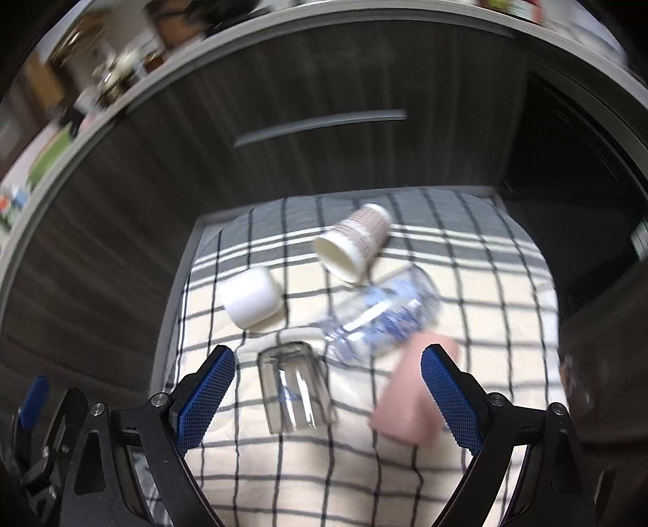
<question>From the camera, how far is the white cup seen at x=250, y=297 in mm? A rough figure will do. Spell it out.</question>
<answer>Two hundred eighty-seven millimetres</answer>
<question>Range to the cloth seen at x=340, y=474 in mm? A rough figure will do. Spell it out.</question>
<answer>Two hundred eighteen millimetres</answer>
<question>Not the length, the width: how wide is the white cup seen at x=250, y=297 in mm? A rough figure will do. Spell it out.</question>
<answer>Seventy millimetres</answer>
